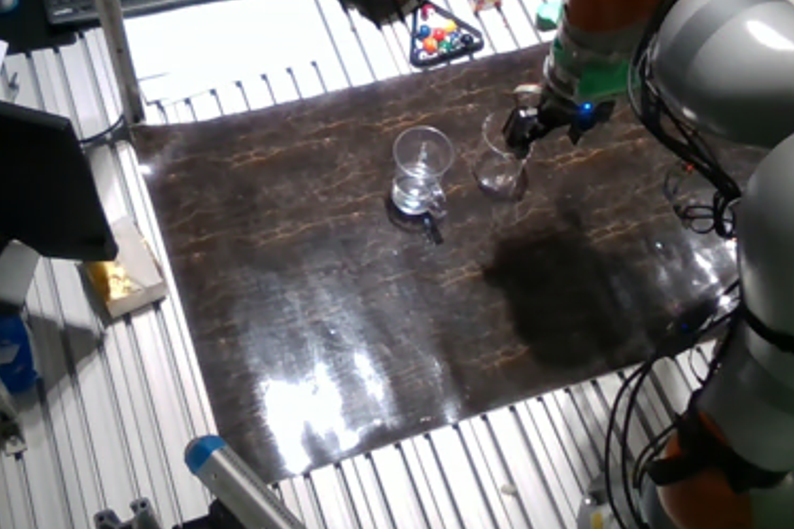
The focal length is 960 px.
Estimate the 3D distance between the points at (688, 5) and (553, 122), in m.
0.388
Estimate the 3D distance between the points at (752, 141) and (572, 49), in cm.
30.7
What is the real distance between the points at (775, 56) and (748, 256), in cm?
18.0
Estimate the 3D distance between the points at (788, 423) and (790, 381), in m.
0.051
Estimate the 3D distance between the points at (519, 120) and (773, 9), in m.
0.438
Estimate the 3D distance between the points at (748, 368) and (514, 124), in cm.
49.0
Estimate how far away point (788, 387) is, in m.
0.845
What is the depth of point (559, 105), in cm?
120.0
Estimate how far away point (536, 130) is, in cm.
126.4
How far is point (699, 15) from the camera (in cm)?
85.6
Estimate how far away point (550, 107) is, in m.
1.214
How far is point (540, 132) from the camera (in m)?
1.260
